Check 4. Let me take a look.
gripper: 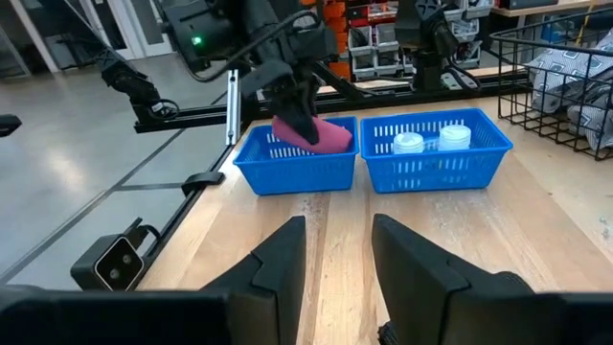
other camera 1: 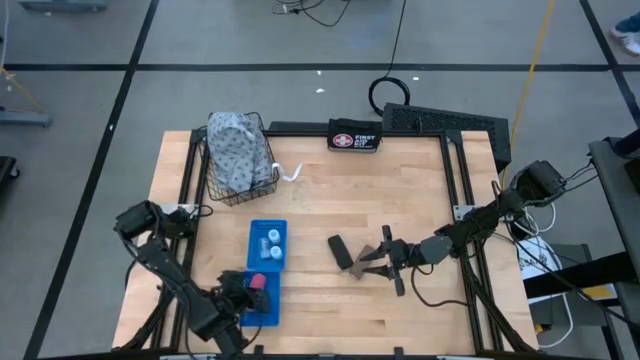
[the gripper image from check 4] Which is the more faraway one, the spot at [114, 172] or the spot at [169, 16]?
The spot at [114, 172]
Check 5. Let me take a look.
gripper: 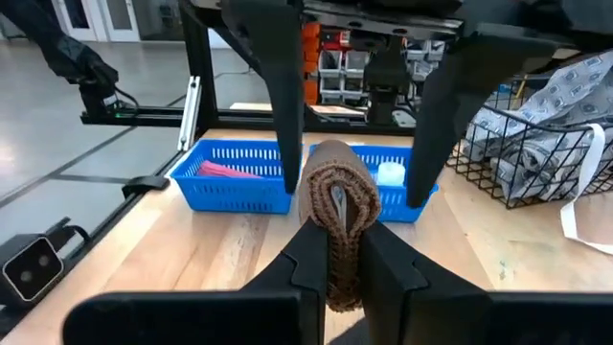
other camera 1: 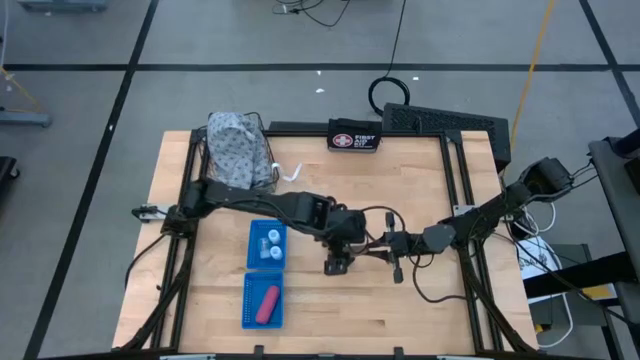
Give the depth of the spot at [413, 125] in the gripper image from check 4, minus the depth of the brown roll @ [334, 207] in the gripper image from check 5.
323 mm
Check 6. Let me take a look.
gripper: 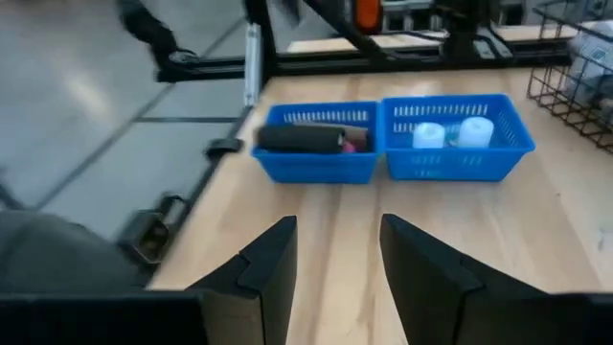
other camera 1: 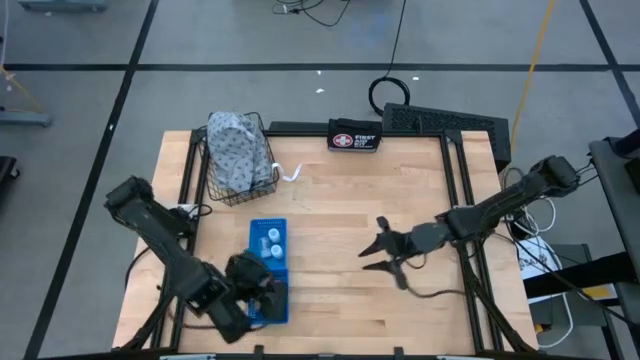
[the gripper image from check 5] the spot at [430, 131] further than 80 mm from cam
Yes
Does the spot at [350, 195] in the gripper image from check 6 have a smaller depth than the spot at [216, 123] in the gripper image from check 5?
Yes
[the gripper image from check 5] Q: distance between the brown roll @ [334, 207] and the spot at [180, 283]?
262 mm
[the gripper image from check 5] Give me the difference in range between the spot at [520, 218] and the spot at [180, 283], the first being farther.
93 mm
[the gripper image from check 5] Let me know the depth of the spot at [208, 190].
380 mm
